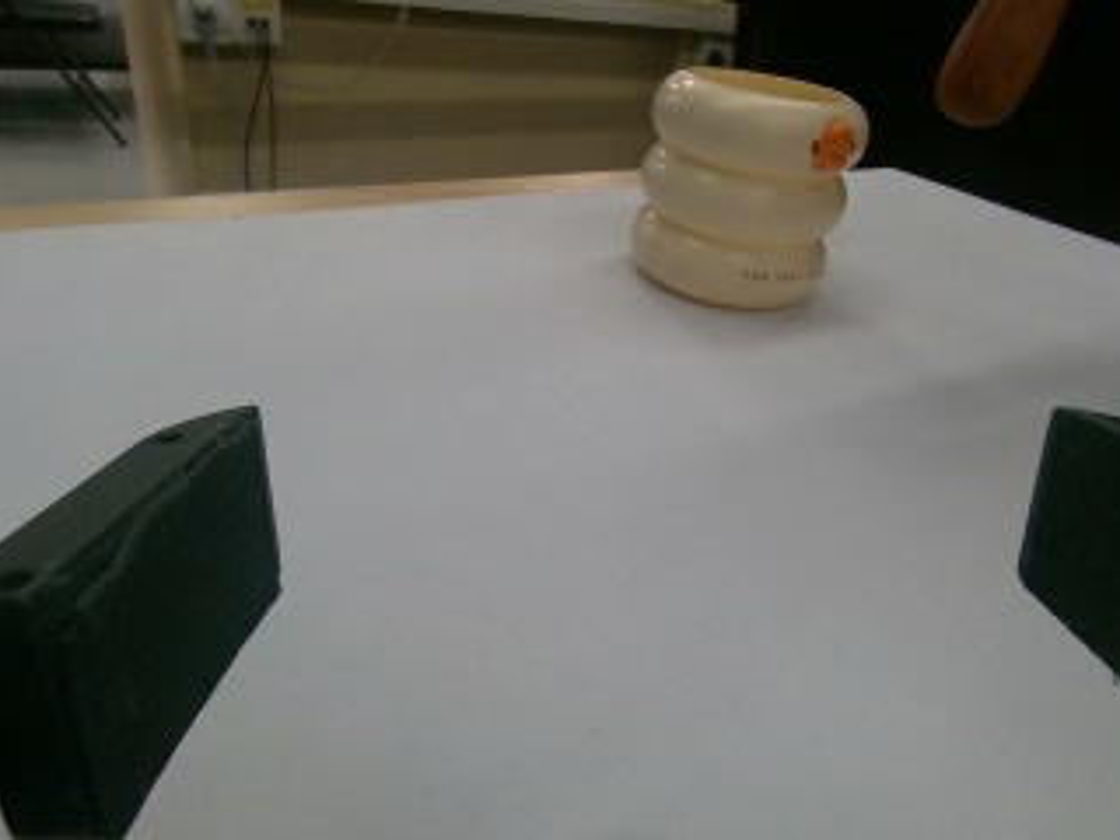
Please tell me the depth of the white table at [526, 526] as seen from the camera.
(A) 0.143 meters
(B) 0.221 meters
(B)
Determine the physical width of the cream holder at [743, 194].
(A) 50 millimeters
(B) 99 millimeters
(B)
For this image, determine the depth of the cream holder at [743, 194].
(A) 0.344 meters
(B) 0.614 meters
(A)
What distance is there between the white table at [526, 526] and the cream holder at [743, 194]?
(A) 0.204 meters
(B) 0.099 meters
(A)
